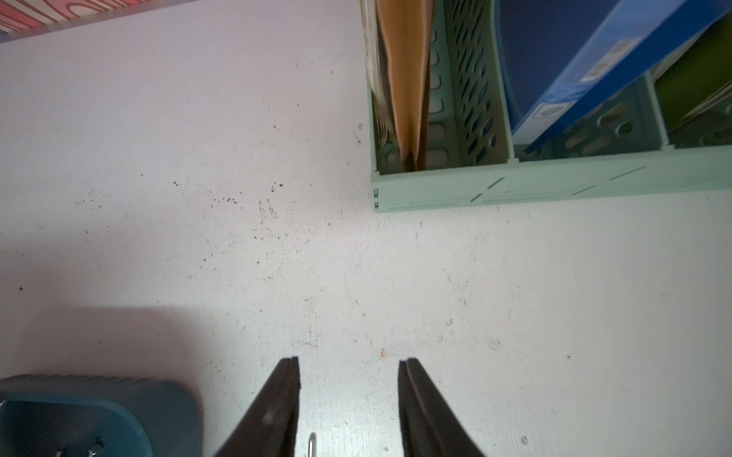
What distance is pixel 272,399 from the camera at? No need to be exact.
Roughly 0.07 m from the viewpoint.
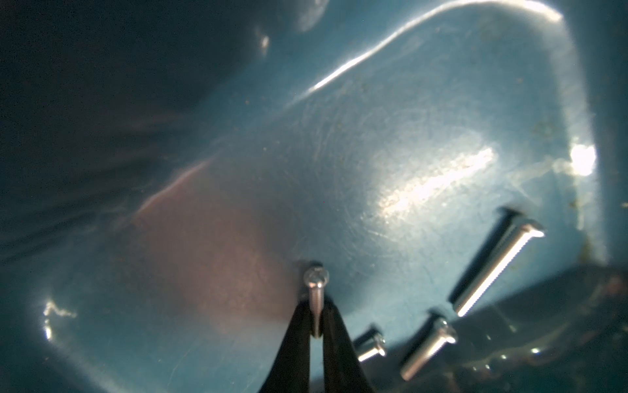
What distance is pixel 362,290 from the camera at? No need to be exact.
Roughly 0.09 m from the viewpoint.
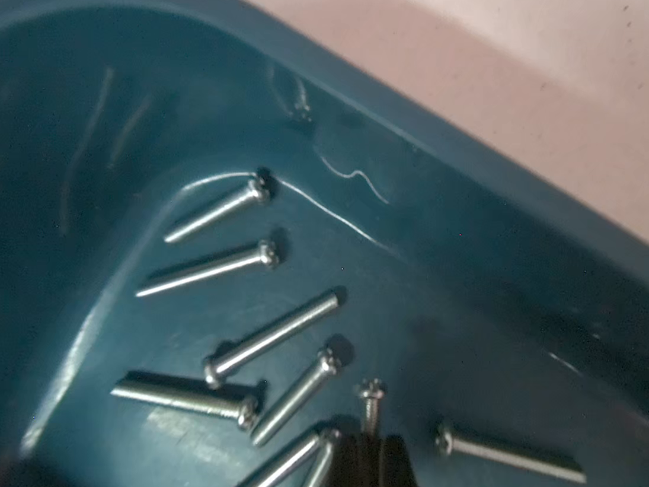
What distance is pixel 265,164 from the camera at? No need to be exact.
Roughly 0.12 m from the viewpoint.
